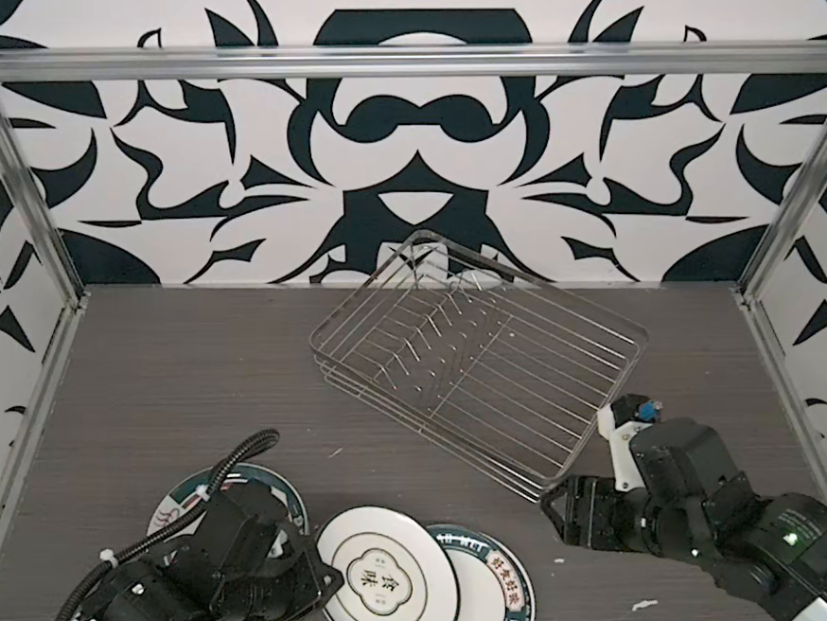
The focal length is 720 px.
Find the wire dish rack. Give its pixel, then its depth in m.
(509, 372), 1.096 m
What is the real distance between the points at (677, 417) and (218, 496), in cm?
37.9
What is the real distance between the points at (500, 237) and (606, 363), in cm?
27.5
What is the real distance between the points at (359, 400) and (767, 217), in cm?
73.4
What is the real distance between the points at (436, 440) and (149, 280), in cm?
59.8
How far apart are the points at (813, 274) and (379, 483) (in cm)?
75.6
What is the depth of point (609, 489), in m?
0.660
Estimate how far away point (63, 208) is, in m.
1.146
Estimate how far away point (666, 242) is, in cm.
120.8
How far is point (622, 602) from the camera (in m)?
0.892
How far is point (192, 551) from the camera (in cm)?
58.8
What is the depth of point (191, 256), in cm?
122.4
